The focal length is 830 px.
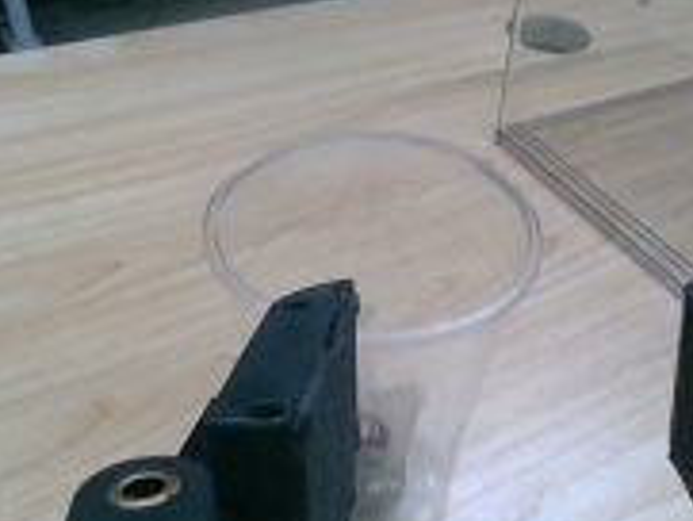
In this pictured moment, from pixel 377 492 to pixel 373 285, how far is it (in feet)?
0.18

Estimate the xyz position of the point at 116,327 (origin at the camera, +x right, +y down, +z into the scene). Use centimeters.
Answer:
(-7.4, 2.2, 27.9)

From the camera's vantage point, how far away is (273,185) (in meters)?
0.19

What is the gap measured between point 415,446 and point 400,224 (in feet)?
0.19

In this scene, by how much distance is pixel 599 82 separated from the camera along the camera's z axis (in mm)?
307

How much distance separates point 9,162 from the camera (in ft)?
1.15

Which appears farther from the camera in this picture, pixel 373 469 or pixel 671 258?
pixel 671 258

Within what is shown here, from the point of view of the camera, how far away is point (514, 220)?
18.8 centimetres

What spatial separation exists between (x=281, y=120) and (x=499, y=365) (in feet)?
0.56

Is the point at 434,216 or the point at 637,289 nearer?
the point at 434,216

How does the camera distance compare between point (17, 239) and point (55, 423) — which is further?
point (17, 239)

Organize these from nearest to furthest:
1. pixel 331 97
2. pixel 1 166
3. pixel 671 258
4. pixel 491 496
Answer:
1. pixel 491 496
2. pixel 671 258
3. pixel 1 166
4. pixel 331 97

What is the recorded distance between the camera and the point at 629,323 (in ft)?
0.94

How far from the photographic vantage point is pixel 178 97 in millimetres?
395

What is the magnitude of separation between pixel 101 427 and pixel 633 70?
212 mm

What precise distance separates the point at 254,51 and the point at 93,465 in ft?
0.84

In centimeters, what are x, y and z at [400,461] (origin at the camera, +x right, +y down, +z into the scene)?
(1.2, 4.5, 18.5)

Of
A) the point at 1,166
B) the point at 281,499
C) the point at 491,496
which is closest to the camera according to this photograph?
the point at 281,499

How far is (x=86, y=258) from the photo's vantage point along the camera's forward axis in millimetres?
306

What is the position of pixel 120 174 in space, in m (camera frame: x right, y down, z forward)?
(-0.089, -0.034, 0.347)

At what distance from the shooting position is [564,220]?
0.33m

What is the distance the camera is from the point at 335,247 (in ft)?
0.69

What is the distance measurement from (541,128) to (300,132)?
0.11 metres
